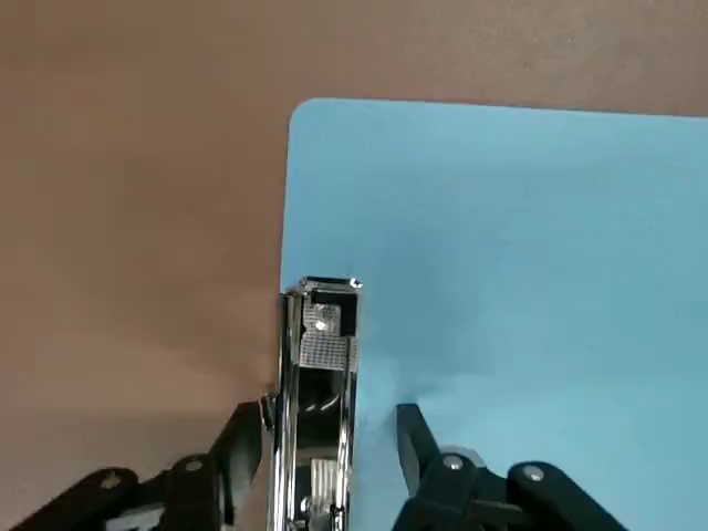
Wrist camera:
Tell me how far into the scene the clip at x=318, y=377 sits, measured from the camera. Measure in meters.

0.135 meters

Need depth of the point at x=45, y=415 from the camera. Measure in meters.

0.160 meters

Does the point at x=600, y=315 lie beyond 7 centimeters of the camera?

Yep

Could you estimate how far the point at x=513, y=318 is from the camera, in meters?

0.144 meters

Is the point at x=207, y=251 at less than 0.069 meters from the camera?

Nope

